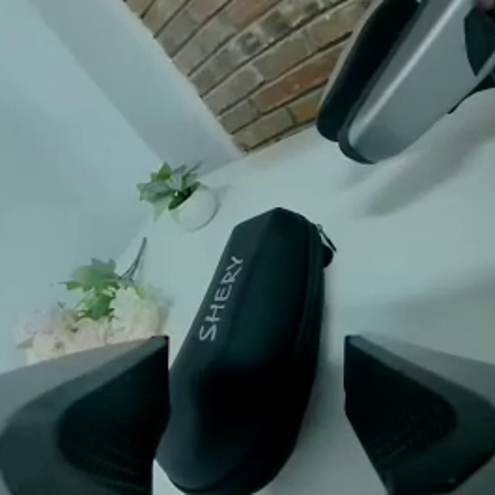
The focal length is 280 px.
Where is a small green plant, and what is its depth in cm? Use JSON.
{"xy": [169, 187], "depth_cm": 31.6}
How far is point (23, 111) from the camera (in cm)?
46.4
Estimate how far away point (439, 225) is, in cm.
15.1
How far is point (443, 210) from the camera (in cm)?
15.7
